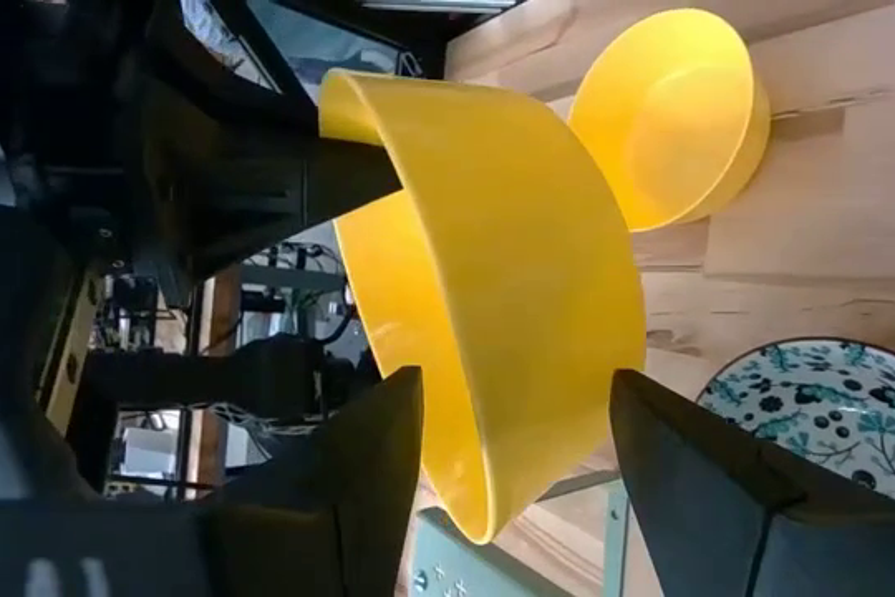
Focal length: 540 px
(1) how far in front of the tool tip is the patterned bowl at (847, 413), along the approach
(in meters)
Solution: Roughly 0.111 m ahead of the tips.
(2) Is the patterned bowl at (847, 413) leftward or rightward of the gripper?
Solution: Hmm, right.
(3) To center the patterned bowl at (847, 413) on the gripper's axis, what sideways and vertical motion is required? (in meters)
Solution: It's 0.155 m to the right and 0.072 m down.
